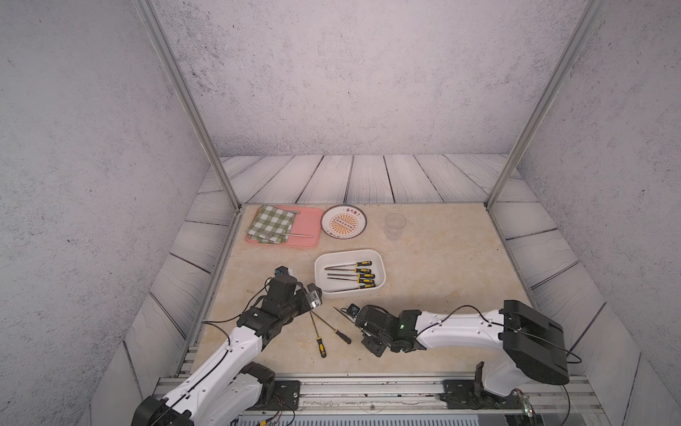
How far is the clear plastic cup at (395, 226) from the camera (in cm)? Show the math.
Opposite edges: (395, 213), (395, 239)
Actual size: about 11.0 cm
Apparent size = 239 - 213 = 26 px
Focal length: about 270 px
Depth = focal length * actual size / apparent size = 270 * 11.0 / 26 = 114.2 cm
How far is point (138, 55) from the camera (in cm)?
70.1
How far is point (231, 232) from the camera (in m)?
1.179
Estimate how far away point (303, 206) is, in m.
1.244
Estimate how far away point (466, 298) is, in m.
0.948
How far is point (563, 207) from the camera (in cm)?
85.2
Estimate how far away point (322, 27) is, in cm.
76.0
